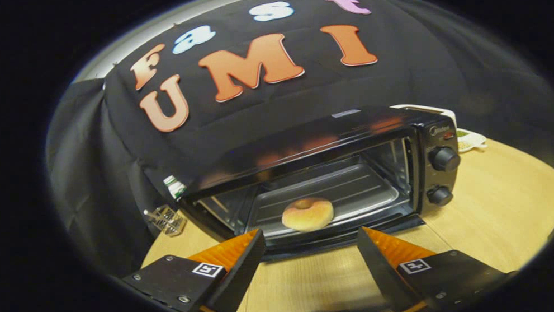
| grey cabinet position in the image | not in frame |
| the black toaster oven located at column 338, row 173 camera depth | 361 mm |
